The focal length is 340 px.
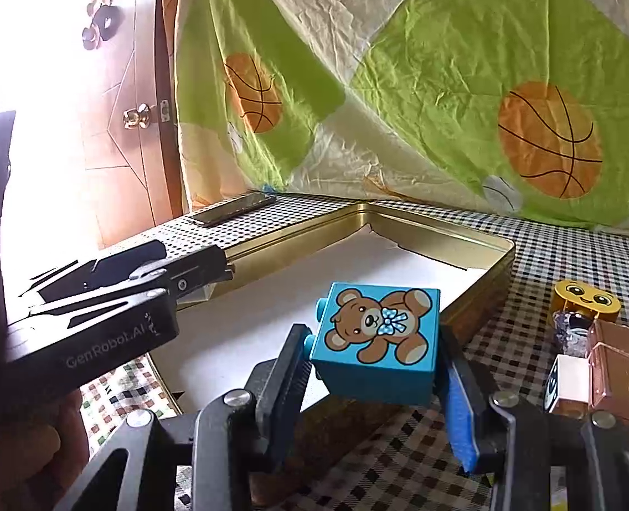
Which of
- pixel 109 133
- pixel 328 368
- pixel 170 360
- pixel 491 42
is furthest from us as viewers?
pixel 109 133

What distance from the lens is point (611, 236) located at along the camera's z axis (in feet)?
1.16

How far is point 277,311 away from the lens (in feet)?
0.94

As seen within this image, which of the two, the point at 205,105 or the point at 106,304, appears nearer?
the point at 106,304

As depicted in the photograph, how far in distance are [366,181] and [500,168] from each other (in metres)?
0.22

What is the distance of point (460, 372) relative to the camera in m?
0.08

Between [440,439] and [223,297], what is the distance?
0.23 metres

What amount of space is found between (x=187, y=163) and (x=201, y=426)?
0.74 metres

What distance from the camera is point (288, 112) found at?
57.1cm

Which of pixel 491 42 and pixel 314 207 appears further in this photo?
pixel 314 207

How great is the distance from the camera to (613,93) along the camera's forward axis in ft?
0.88

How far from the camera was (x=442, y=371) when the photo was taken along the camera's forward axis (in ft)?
0.30

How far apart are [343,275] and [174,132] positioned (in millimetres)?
641

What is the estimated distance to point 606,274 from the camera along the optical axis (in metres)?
0.27

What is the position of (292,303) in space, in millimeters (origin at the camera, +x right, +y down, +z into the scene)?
(-20, 42, 298)

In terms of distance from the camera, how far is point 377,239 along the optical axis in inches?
15.36

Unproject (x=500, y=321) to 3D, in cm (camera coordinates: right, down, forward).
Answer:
(15.0, 5.6, 24.5)

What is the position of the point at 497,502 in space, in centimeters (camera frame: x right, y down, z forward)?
(3.1, 4.6, 4.3)

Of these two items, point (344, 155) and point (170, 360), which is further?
point (344, 155)

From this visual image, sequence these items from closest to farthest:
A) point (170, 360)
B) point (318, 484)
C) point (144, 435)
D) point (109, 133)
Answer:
point (144, 435) < point (318, 484) < point (170, 360) < point (109, 133)

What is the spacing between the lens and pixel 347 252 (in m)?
0.37

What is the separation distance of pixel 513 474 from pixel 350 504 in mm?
116

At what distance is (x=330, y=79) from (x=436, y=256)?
1.164 feet
